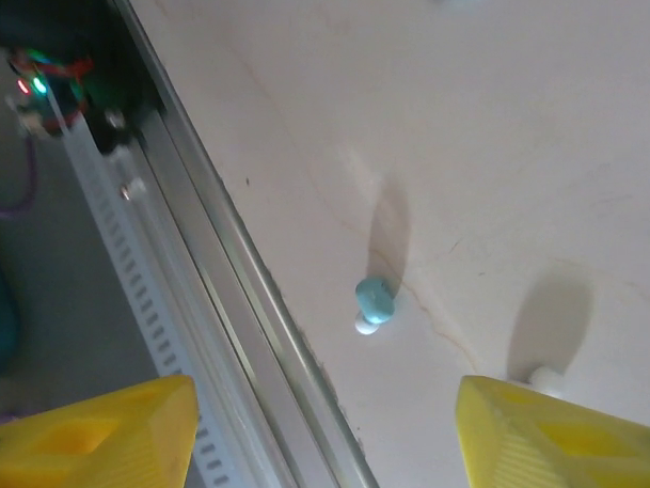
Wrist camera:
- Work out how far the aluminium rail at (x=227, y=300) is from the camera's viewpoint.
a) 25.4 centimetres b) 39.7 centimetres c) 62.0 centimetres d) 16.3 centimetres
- a
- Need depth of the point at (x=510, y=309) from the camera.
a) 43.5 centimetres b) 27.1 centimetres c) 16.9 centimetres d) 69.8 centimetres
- c
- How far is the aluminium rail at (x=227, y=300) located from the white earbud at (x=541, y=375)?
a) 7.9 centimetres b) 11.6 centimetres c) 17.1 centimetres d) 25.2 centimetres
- c
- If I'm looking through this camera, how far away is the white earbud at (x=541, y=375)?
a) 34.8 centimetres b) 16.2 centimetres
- b
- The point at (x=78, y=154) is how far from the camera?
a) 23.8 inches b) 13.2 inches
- b
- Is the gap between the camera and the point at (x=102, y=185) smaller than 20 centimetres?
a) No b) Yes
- a
